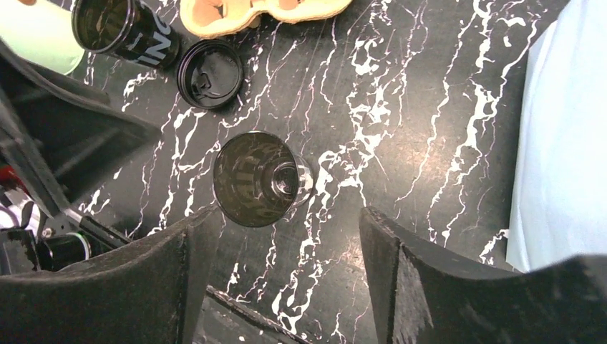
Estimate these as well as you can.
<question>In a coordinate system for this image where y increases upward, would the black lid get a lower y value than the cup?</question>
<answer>no</answer>
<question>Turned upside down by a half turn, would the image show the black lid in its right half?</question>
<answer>yes</answer>
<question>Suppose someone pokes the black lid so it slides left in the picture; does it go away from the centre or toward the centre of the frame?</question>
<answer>away from the centre</answer>
